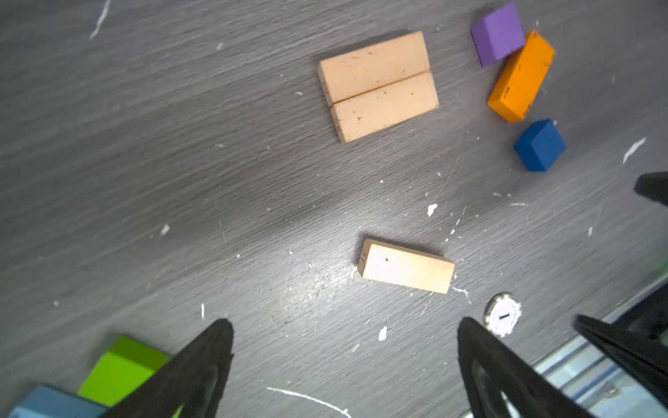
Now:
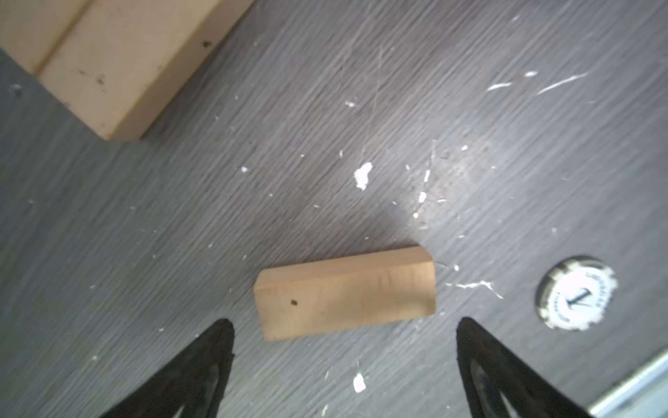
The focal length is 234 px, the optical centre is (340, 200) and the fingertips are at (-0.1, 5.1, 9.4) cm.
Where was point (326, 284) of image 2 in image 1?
[404, 256]
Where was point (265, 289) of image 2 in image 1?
[375, 246]
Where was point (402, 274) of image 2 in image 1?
[440, 266]
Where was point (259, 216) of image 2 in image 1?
[377, 208]
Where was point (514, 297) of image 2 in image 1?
[476, 305]
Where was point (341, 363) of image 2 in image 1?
[379, 315]
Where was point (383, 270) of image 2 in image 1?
[432, 260]
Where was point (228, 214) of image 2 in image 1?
[363, 200]
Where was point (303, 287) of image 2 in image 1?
[394, 253]
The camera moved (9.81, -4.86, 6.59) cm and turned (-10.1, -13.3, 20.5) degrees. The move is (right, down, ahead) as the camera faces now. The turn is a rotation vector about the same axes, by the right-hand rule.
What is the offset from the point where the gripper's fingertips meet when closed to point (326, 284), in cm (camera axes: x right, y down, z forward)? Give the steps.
In image 1: (404, 256)
Lens distortion: small
Without the rotation = (404, 256) rotated by (10.1, 13.3, -20.5) degrees = (475, 180)
Parallax in x = 475 - 326 = 149 px
Pixels from centre = 475 - 340 = 135 px
Depth = (focal length × move right - pixels from centre × move ahead) / parallax = (234 × 9.81 - 135 × 6.59) / 149 = (2295.54 - 889.65) / 149 = 1405.89 / 149 = 9.4 cm
Right of the camera ≈ -0.6 cm
Down from the camera ≈ 3.2 cm
Offset = (right, down, depth) - fingertips = (-0.6, 3.2, 9.4) - (-0.1, 5.1, 9.4) = (-0.5, -1.9, 0.0) cm
If I closed now, would that point be between the fingertips? maybe
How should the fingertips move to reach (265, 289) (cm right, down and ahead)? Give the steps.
In image 1: (375, 246)
Lens distortion: small
Without the rotation = (375, 246) rotated by (10.1, 13.3, -20.5) degrees = (439, 181)
Parallax in x = 439 - 265 = 174 px
Pixels from centre = 439 - 340 = 99 px
Depth = (focal length × move right - pixels from centre × move ahead) / parallax = (234 × 9.81 - 99 × 6.59) / 174 = (2295.54 - 652.41) / 174 = 1643.13 / 174 = 9.4 cm
Right of the camera ≈ -3.1 cm
Down from the camera ≈ 3.4 cm
Offset = (right, down, depth) - fingertips = (-3.1, 3.4, 9.4) - (-0.1, 5.1, 9.4) = (-3.0, -1.7, 0.0) cm
If I closed now, would that point be between the fingertips? maybe
